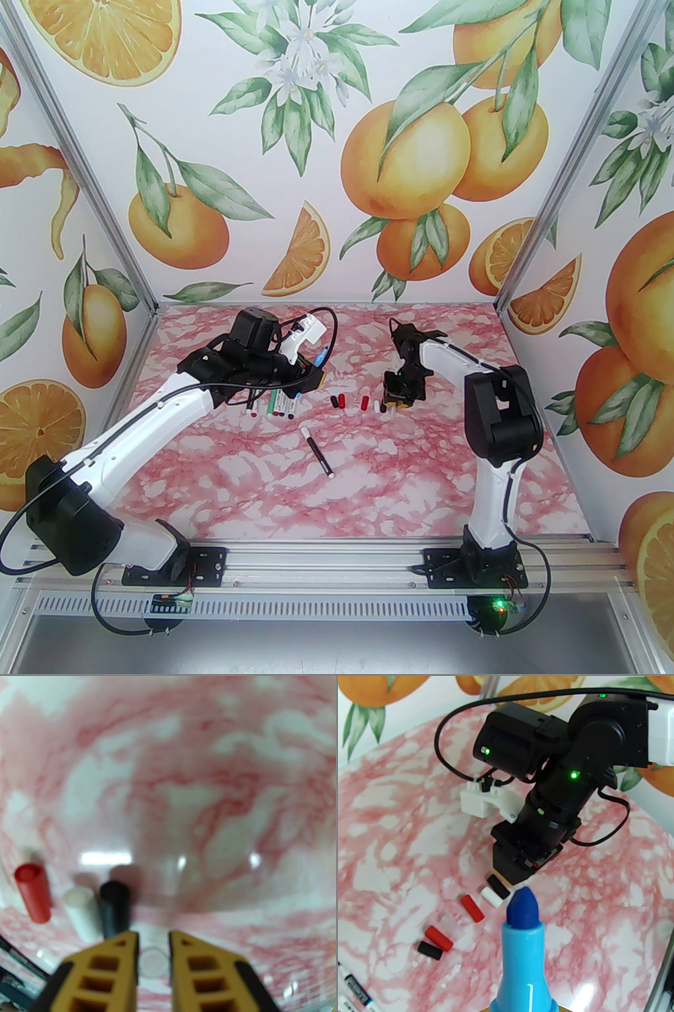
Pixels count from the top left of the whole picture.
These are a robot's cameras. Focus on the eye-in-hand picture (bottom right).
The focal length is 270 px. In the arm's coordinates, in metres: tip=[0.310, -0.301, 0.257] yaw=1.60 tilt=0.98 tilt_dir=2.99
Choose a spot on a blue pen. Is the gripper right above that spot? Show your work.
Blue pen: at (523, 972)
Spot straight below the gripper: (459, 1010)
Offset right in the picture ~ -0.011 m (measured in the arm's xy plane; from this camera angle, the point appears right of the landing spot)
Offset up in the picture ~ 0.005 m
Picture right, in the arm's axes = (cos(yaw), sin(yaw)) = (cos(1.60), sin(1.60)) = (-0.029, 1.000)
Picture up, in the arm's axes = (-sin(yaw), cos(yaw)) = (-1.000, -0.029)
Move = offset right * picture right + offset up * picture up = -0.011 * (-0.029, 1.000) + 0.005 * (-1.000, -0.029) = (-0.005, -0.011) m
Goal = tip + move = (0.310, -0.301) + (-0.005, -0.011) = (0.305, -0.312) m
Length of the move = sqrt((-0.005)**2 + (-0.011)**2) = 0.012 m
Lined up (within 0.02 m)? 0.012 < 0.02, so yes
